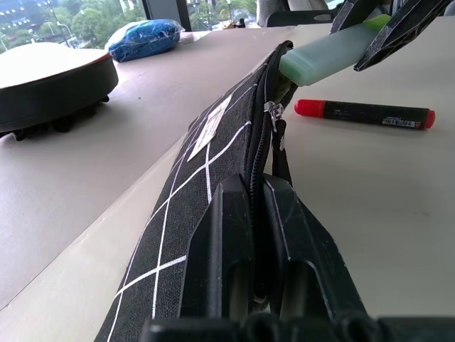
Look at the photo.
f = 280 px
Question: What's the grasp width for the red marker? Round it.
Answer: 2 cm wide.

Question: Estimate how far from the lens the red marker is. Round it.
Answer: It's about 26 cm away.

